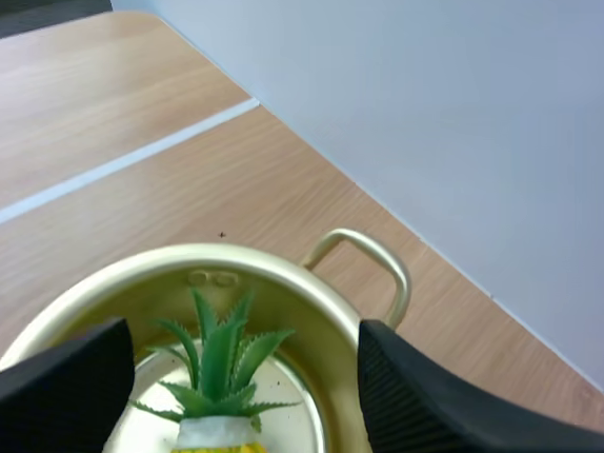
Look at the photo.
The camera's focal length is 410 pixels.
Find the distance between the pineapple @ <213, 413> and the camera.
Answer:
15 cm
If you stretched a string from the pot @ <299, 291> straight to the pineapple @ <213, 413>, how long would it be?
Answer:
7 cm
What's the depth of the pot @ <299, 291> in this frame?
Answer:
19 cm
